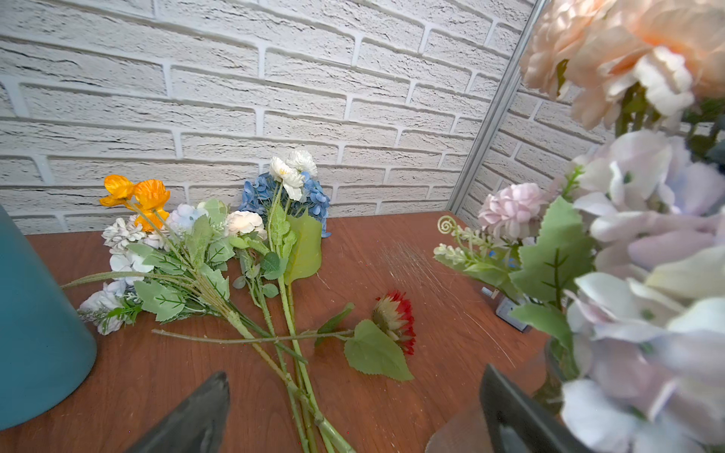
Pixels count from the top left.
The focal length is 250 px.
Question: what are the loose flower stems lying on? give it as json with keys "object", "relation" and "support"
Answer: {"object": "loose flower stems", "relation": "on", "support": "wooden surface"}

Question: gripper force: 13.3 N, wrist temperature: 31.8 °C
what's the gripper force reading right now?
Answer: The gripper force is 13.3 N.

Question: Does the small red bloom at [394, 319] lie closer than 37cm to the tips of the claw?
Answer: Yep.

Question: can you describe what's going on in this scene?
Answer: A bunch of loose flower stems is lying on a wooden surface in front of a wall with a brick pattern. More flowers stand upright in a container on the right, and part of a rounded object shows at the left edge. Two dark gripper fingers poke in from the bottom.

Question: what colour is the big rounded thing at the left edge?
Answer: It's a teal blue.

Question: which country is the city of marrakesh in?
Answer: morocco

